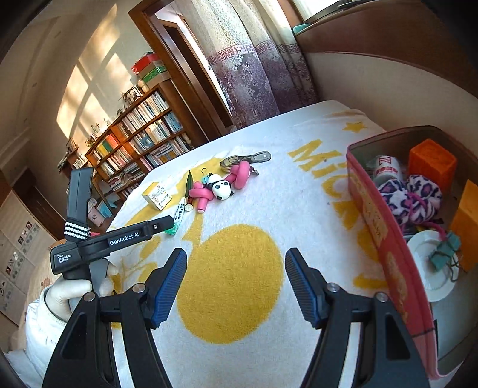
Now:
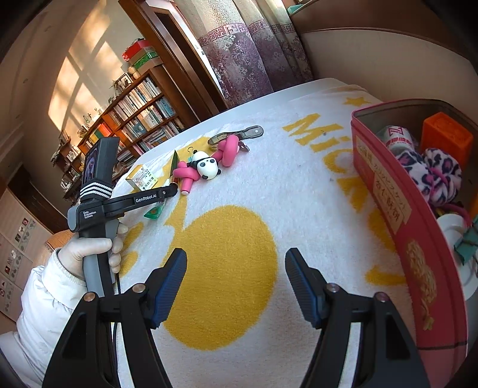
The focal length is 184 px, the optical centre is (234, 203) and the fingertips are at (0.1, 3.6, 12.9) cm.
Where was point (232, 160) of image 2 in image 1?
[244, 183]
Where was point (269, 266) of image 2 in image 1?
[276, 274]
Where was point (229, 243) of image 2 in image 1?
[242, 256]
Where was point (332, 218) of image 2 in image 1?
[327, 235]
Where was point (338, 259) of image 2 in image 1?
[331, 268]
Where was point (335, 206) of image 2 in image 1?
[330, 225]
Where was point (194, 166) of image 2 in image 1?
[209, 188]
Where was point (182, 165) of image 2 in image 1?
[197, 186]
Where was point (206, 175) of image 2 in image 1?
[221, 196]
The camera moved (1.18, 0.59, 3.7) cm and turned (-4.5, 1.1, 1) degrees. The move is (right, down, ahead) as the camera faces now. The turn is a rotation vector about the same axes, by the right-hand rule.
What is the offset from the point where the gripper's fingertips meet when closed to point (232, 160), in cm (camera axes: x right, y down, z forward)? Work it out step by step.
Match in image 1: (244, 183)
Lens distortion: small
With the camera's turn undone = (244, 183) rotated by (4.5, -1.1, -1) degrees = (240, 168)
Shift in x = 240 − 232 = 8 px, too small to triangulate
Estimated depth ≈ 25.0 cm
Right of the camera ≈ -0.4 cm
Down from the camera ≈ -6.0 cm
From the fingertips = (right, down, depth) − fingertips = (-0.4, -6.0, 25.0) − (0.1, 3.6, 12.9) = (-0.5, -9.6, 12.1) cm
Would the fingertips close on that exact spot? no
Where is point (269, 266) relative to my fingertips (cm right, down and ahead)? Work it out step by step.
Match in image 1: (276, 274)
Lens distortion: small
With the camera's turn undone = (276, 274) rotated by (4.5, -1.1, -1) degrees = (272, 257)
Shift in y = 257 − 266 = -9 px, too small to triangulate
Estimated depth ≈ 14.3 cm
Right of the camera ≈ 2.8 cm
Down from the camera ≈ 5.1 cm
From the fingertips = (right, down, depth) − fingertips = (2.8, 5.1, 14.3) − (0.1, 3.6, 12.9) = (2.7, 1.5, 1.4) cm
Would the fingertips close on that exact spot? maybe
